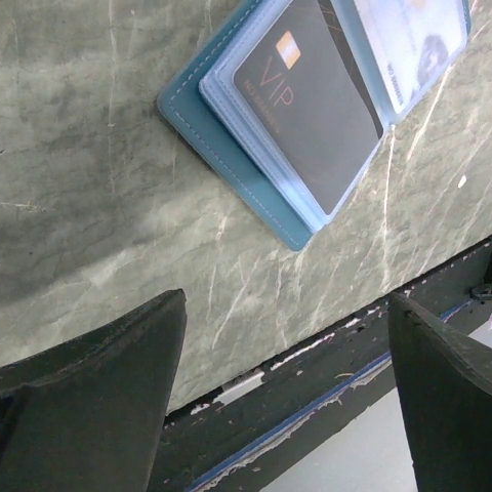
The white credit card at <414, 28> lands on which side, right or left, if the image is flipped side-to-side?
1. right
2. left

2

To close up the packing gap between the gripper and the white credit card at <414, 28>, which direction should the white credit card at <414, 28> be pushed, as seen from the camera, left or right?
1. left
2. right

1

